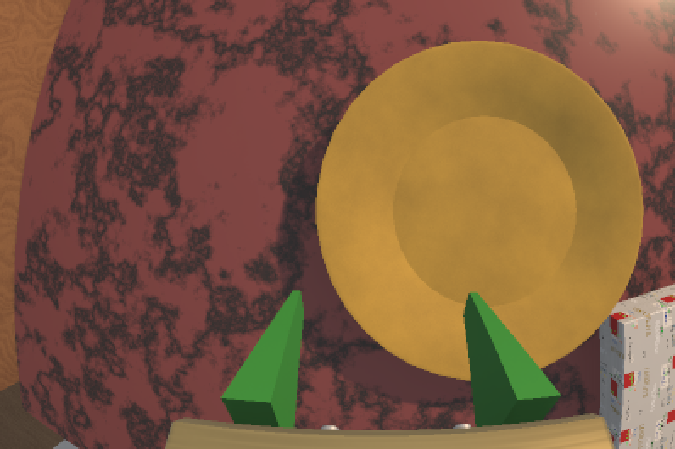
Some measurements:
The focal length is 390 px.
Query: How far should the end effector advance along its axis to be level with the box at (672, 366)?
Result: Approximately 2.0 cm.
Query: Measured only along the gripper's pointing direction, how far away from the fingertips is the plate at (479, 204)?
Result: Approximately 12.2 cm.
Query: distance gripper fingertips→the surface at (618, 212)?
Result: Approximately 20.7 cm.
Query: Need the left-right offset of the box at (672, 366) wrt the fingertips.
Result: Right 23.6 cm.
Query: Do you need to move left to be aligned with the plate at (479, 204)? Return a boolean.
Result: False
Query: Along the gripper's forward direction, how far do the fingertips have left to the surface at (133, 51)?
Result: Approximately 21.7 cm.
